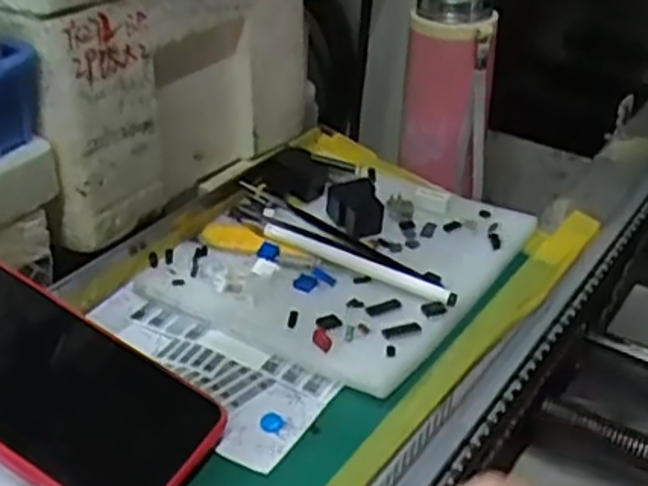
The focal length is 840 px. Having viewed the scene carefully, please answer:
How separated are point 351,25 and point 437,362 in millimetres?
432

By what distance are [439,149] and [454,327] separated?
0.241 m

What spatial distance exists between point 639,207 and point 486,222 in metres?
0.137

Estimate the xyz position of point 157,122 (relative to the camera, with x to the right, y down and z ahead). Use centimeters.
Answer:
(-11.3, -8.1, 56.5)

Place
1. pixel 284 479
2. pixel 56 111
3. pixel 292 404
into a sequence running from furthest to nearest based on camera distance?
pixel 56 111, pixel 292 404, pixel 284 479

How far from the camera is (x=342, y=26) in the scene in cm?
77.0

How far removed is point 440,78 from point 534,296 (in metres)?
0.217

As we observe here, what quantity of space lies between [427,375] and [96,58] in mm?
274

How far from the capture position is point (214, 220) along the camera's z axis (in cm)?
49.4

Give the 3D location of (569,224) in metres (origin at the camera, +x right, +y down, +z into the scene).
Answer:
(0.150, -0.012, 0.523)

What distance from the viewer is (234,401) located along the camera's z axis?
387mm

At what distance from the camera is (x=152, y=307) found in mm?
443

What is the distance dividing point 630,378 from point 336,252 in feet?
0.817

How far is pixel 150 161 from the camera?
573 mm

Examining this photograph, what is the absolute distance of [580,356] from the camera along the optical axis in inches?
22.80

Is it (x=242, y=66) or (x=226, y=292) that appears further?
(x=242, y=66)

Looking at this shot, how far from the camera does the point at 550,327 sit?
464 millimetres

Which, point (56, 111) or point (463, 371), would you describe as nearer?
point (463, 371)

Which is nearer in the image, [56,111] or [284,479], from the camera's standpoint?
[284,479]

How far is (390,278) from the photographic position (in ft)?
1.473

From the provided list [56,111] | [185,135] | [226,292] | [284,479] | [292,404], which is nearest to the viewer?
[284,479]

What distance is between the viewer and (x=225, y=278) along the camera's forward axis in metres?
0.443

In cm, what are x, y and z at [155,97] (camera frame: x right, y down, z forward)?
(-11.2, -9.6, 55.4)
